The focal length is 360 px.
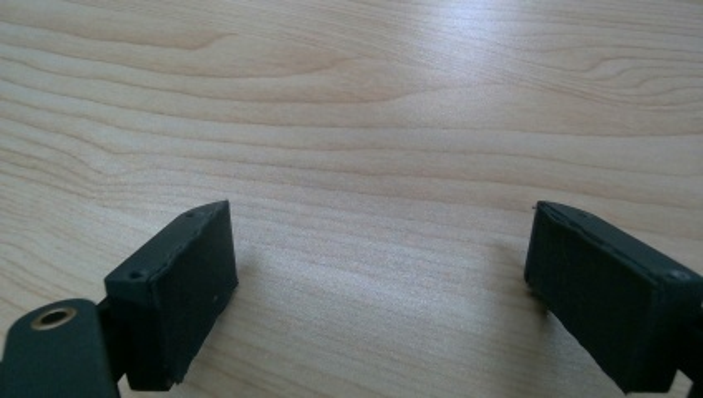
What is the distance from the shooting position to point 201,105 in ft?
0.430

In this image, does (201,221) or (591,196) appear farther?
(591,196)

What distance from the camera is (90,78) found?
0.137 metres

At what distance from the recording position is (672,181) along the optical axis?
0.381 feet

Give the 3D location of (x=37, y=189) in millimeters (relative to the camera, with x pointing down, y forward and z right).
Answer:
(-3, 114, -100)

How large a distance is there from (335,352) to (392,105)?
0.280 ft

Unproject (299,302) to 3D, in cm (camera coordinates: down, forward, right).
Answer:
(2.8, 9.8, -1.4)

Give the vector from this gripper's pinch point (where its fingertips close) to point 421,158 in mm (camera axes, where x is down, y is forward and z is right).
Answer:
(-20, 8, 15)

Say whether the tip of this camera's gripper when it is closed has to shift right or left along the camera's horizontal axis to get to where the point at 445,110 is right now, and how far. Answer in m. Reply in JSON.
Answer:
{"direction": "right", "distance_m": 0.025}

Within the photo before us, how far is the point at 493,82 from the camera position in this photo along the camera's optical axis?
13.7cm

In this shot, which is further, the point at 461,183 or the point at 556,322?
the point at 461,183

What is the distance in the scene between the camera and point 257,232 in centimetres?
10.7

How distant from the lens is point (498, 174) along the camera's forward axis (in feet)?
0.385

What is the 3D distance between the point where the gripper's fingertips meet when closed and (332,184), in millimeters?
18

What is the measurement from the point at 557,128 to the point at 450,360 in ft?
0.292

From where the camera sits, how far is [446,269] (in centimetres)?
10.2

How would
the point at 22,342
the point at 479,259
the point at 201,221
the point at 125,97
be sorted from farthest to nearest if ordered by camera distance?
the point at 125,97 > the point at 479,259 > the point at 201,221 > the point at 22,342

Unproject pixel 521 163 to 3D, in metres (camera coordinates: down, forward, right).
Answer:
(-0.012, 0.120, 0.057)

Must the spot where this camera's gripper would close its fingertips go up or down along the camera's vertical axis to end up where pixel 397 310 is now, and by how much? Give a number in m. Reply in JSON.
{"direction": "down", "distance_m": 0.024}

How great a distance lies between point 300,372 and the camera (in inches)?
3.52

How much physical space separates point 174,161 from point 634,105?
6.48 inches

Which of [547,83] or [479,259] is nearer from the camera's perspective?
[479,259]

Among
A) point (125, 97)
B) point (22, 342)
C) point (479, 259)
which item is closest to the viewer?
point (22, 342)

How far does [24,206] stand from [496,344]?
0.475ft

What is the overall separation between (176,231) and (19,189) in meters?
0.081

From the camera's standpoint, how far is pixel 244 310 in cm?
9.6
